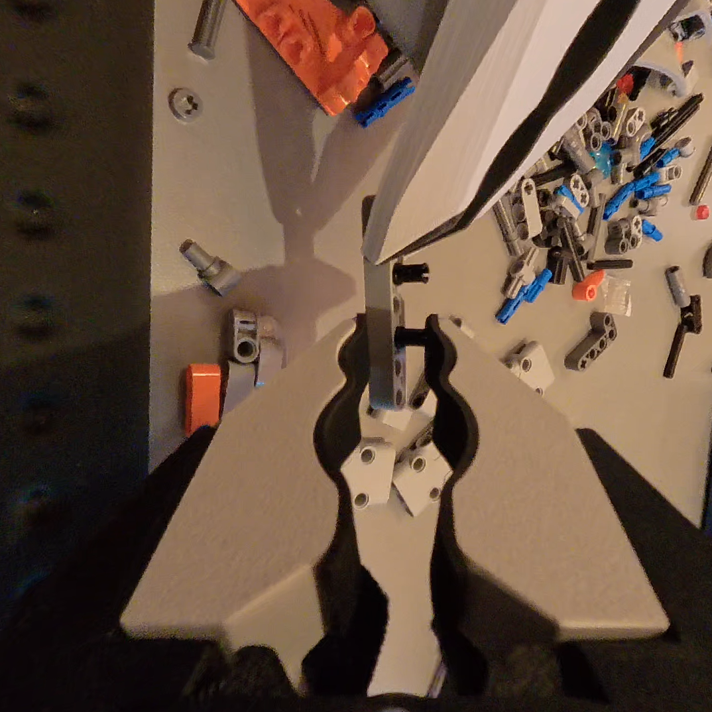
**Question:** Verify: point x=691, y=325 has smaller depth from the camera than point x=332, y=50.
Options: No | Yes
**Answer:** No

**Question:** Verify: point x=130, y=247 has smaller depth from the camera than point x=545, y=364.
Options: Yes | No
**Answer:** Yes

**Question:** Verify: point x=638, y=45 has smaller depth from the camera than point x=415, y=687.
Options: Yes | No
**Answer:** Yes

